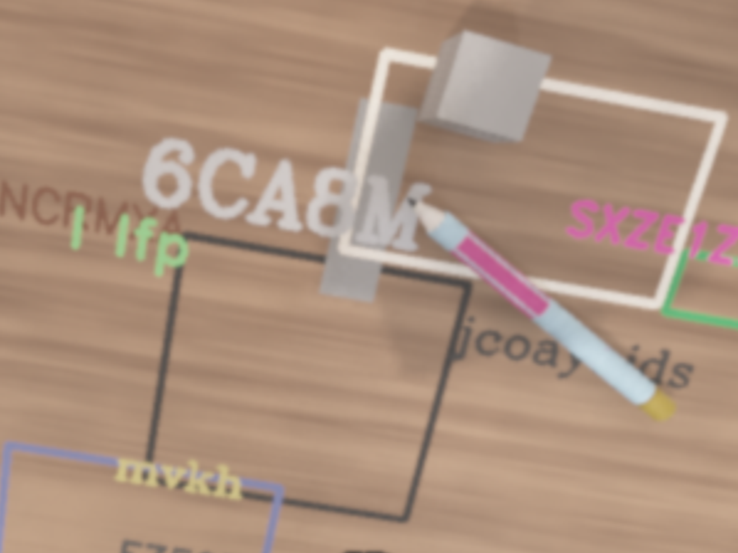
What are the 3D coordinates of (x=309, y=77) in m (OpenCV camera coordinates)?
(-0.016, -0.050, 0.183)

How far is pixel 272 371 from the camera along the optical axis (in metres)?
0.193

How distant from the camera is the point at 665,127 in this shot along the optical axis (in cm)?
20.4

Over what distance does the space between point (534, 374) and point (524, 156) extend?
0.199 ft

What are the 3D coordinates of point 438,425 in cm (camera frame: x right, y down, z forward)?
(1.9, 4.4, 20.6)

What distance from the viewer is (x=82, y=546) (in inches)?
7.50

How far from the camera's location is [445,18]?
18.7 cm

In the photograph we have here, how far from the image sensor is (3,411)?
0.179 m

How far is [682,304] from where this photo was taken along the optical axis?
0.702 ft

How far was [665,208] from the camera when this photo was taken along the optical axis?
0.208 m

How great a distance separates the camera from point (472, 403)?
207 millimetres

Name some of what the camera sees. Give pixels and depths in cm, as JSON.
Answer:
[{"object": "block", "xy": [485, 87], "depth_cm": 17.5}, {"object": "pen", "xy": [544, 312], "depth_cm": 19.8}]
